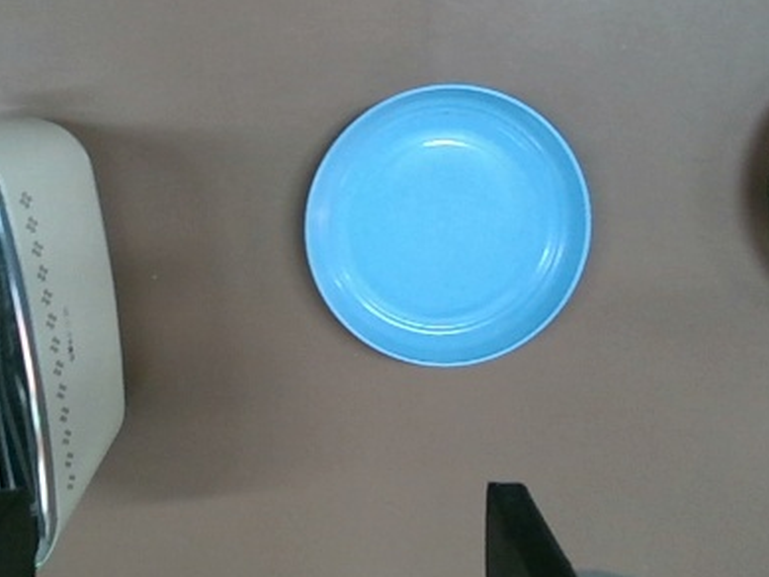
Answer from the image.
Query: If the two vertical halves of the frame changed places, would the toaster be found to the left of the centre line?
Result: no
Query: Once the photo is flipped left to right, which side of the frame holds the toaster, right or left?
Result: right
